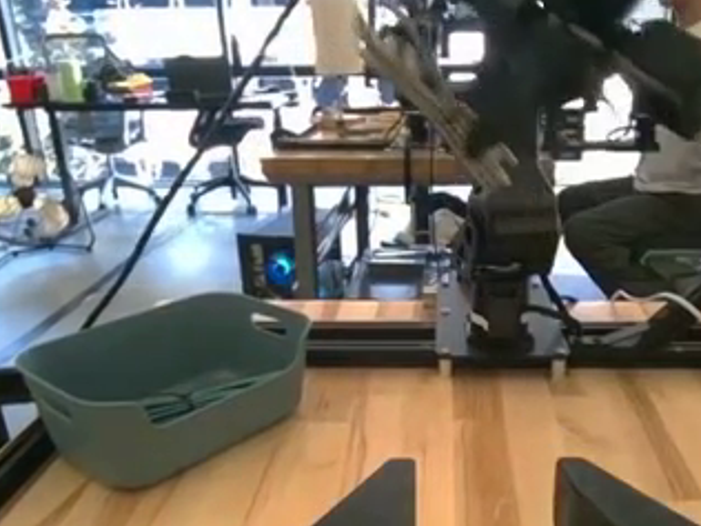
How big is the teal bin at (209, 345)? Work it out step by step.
Physical span ≈ 20.8 cm
Edge pixels: (47, 429), (305, 348)
Span in pixels = √((305 - 47)² + (429 - 348)²) = 270 px
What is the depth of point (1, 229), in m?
3.76
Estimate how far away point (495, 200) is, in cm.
62.2
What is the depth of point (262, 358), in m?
0.66
